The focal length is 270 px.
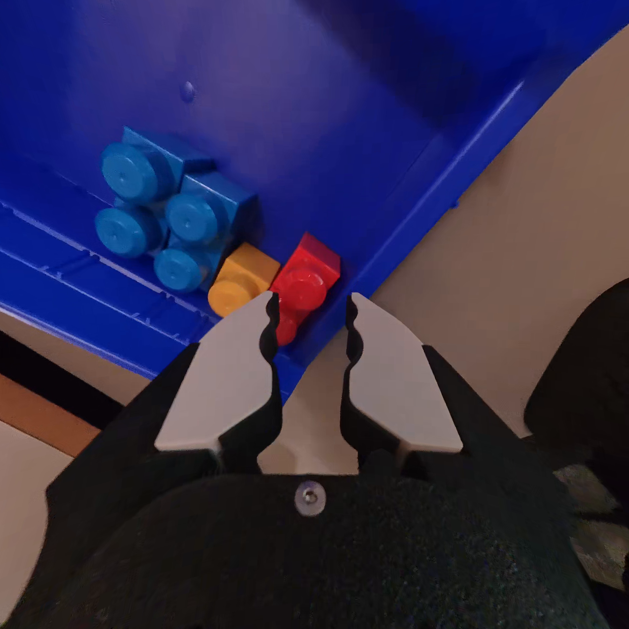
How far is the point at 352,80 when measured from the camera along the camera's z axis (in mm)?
146

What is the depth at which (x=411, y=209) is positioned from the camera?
0.133 metres

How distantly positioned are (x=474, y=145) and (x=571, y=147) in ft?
0.297

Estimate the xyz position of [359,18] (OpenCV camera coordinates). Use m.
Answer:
(0.022, -0.149, 0.133)

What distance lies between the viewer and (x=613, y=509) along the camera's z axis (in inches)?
59.03

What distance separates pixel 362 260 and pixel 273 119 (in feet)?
0.326

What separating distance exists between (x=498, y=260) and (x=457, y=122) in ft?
0.326

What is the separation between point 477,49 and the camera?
124mm

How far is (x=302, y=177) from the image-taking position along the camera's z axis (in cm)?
17.2

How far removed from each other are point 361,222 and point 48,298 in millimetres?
179

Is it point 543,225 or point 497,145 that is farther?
point 543,225

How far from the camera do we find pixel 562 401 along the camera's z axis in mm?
234

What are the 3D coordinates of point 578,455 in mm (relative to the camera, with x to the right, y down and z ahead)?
(313, 166, 315)

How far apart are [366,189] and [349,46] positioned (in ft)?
0.228

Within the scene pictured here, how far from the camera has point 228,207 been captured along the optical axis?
14.7cm

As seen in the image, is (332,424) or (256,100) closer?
(256,100)

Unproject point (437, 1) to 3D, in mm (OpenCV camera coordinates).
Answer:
(54, -137, 116)

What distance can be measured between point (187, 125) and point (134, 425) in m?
0.176

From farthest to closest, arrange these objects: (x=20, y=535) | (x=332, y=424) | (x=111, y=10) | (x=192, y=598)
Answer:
(x=20, y=535)
(x=332, y=424)
(x=111, y=10)
(x=192, y=598)

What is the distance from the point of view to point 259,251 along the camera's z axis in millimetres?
195

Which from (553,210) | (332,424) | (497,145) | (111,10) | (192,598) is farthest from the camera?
(332,424)

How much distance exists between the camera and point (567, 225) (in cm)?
17.4

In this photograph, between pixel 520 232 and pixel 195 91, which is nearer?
pixel 195 91
